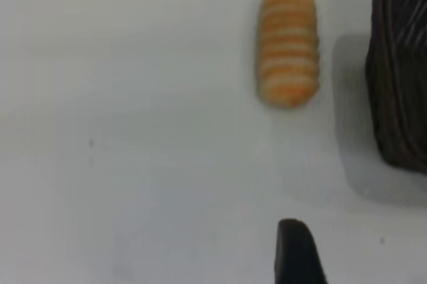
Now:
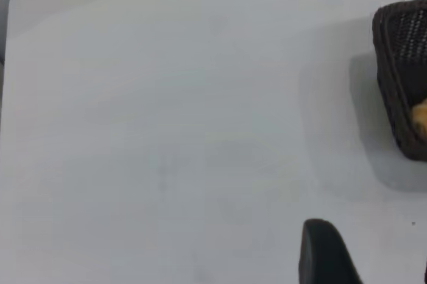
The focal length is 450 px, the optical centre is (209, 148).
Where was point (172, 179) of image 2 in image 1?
[104, 155]
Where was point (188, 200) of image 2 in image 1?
[120, 184]
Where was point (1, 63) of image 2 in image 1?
out of view
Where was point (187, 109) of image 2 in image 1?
[135, 70]
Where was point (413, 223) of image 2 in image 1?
[383, 242]
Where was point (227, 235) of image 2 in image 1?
[162, 233]
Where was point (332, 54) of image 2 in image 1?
[317, 29]
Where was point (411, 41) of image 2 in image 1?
[413, 26]
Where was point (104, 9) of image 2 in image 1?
out of view
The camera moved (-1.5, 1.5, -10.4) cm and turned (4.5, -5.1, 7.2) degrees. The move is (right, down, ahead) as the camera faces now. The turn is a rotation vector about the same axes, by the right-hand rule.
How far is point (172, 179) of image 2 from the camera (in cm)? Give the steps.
Match in image 1: (104, 155)
Lens distortion: small
Corrected for the turn = (104, 155) rotated by (-4.5, 5.1, -7.2) degrees = (149, 200)
Parallax in x = 149 - 172 = -23 px
Pixels from centre = 149 - 209 = -60 px
Depth = (focal length * move right - pixels from centre * move ahead) / parallax = (450 * (-1.5) - (-60) * (-10.4)) / (-23) = (-675 - 624) / (-23) = -1299 / (-23) = 56.5 cm
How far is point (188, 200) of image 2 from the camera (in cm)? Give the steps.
Match in image 1: (120, 184)
Lens distortion: small
Corrected for the turn = (120, 184) rotated by (-4.5, 5.1, -7.2) degrees = (168, 227)
Parallax in y = 227 - 200 = 27 px
Pixels from centre = 227 - 148 = 79 px
Depth = (focal length * move down - pixels from centre * move ahead) / parallax = (450 * 1.5 - 79 * (-10.4)) / 27 = (675 - (-821.6)) / 27 = 1496.6 / 27 = 55.4 cm
